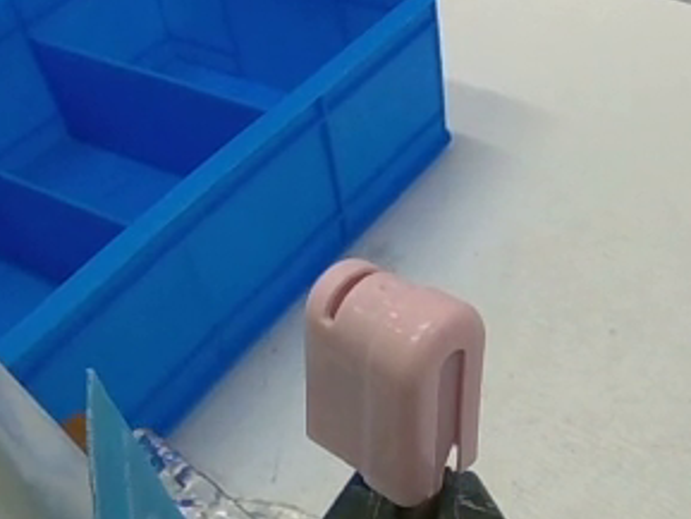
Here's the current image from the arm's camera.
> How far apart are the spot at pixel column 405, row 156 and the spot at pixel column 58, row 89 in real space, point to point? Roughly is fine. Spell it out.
eighteen centimetres
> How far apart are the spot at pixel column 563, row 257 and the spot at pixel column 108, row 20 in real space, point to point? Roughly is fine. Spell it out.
twenty-seven centimetres
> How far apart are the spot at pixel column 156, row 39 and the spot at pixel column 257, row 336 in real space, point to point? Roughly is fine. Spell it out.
twenty-three centimetres
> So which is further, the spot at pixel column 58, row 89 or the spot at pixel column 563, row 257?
the spot at pixel column 58, row 89
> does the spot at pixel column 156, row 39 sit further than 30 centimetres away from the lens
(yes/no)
yes
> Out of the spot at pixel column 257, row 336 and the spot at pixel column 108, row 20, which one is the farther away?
the spot at pixel column 108, row 20
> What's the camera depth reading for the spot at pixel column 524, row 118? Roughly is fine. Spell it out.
forty-eight centimetres
